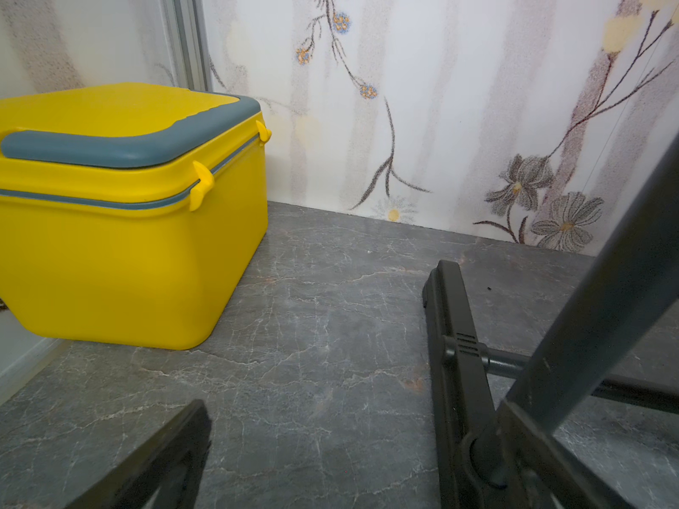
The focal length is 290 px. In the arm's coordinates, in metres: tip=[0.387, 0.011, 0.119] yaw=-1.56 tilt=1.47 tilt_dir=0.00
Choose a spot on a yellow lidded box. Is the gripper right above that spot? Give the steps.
Yellow lidded box: pixel (106, 212)
Spot straight below the gripper: below the image
Error right in the image ≈ -0.139 m
Error up in the image ≈ 0.091 m
Image right, in the arm's axes = (cos(yaw), sin(yaw)) = (cos(-1.56), sin(-1.56)) = (0.011, -1.000)
Image up, in the arm's axes = (-sin(yaw), cos(yaw)) = (1.000, 0.011)
Move = error right × image right + error up × image up = -0.139 × (0.011, -1.000) + 0.091 × (1.000, 0.011) = (0.089, 0.140) m
New position = tip + move = (0.387, 0.011) + (0.089, 0.140) = (0.476, 0.151) m
Length of the move = √(0.089² + 0.140²) = 0.166 m
Lined up (within 0.02 m)? 0.166 ≥ 0.02, so no
